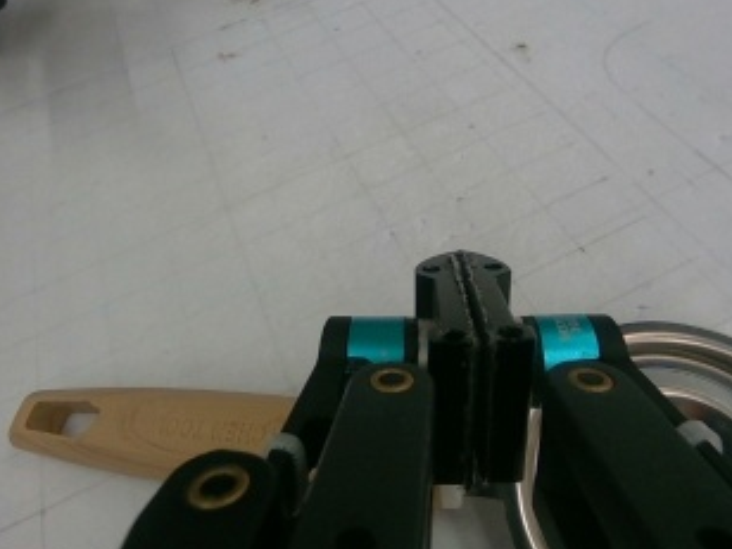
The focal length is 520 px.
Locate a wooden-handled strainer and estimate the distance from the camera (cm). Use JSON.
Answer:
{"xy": [155, 431], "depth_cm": 13.1}

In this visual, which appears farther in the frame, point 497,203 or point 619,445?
point 497,203

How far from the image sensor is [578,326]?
78 millimetres

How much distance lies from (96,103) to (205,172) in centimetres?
8.9

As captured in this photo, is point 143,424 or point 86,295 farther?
point 86,295

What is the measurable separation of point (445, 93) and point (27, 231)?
0.175 m

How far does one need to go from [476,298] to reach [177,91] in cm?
21.8

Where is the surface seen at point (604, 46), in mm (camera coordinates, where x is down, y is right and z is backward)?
(-95, 100, -208)

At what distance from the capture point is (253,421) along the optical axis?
0.413 feet

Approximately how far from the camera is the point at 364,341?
8.4 cm

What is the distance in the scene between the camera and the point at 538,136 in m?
0.185

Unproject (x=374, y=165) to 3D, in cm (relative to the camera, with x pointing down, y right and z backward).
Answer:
(-4.1, 0.3, -19.4)

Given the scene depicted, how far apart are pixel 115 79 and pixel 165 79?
0.094ft

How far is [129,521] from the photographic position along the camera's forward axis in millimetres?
136

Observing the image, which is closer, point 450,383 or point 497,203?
point 450,383

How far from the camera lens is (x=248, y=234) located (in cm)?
18.6

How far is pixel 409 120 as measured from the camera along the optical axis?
0.206 metres

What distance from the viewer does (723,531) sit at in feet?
0.143
